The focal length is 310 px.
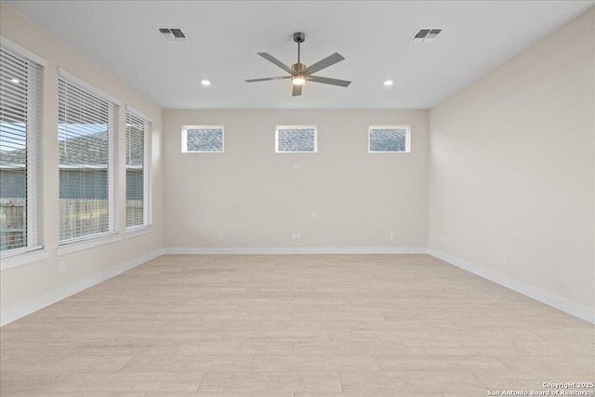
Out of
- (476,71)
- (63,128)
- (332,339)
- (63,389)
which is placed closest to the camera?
(63,389)

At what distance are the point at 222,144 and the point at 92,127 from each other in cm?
257

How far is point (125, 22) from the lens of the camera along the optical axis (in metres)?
3.16

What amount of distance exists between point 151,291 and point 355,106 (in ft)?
15.8

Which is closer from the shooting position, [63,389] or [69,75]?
[63,389]

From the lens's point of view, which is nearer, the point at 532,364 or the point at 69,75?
the point at 532,364

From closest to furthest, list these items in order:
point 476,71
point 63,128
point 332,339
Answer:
point 332,339 < point 63,128 < point 476,71

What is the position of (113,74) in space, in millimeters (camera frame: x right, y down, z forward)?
(-2718, -1831, 4562)

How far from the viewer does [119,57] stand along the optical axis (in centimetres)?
398

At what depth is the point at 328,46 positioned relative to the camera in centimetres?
365

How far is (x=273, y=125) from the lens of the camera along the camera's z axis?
253 inches

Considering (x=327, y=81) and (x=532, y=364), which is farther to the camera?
(x=327, y=81)

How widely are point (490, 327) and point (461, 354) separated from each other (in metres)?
0.71

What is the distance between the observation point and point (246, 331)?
2.69m

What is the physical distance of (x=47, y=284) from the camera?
3326 millimetres

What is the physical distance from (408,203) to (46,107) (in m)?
6.03

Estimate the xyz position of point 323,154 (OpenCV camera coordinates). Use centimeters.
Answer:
(55, -91, 643)

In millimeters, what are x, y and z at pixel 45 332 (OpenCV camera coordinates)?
(-2180, 1156, 2662)

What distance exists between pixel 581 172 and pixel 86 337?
4802 mm

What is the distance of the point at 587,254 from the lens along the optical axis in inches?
118

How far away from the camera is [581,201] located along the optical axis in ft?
10.0

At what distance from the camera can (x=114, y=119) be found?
4.75 meters

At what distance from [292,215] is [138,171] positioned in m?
3.01
